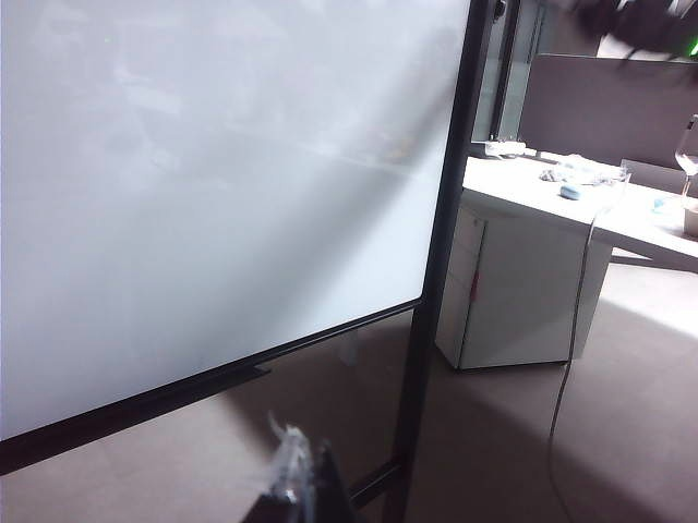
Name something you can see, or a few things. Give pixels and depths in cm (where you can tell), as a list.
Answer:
- cable [574,328]
- white cabinet [512,284]: 159.6 cm
- whiteboard [217,185]: 46.9 cm
- white desk [567,202]: 112.1 cm

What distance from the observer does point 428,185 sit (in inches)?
27.36

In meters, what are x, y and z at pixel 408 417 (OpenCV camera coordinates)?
(0.088, 0.273, 0.872)

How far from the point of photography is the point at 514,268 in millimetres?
1570

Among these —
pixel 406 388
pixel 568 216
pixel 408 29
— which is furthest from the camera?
pixel 568 216

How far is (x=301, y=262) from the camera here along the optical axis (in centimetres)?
57.7

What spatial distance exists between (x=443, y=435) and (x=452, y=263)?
549 millimetres

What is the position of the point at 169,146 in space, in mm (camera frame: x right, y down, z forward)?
(-161, -100, 425)

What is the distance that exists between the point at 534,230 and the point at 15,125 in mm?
1422

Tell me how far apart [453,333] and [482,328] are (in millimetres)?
108

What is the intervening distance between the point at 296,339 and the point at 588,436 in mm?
1234

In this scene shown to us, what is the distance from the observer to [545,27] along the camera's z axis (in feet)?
9.600

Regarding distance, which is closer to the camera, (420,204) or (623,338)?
(420,204)

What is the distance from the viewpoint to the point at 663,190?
1.465 meters

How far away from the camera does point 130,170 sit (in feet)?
1.344

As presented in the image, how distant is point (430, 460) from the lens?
1340 millimetres

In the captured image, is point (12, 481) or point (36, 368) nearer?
point (36, 368)

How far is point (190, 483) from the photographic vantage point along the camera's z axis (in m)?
1.249
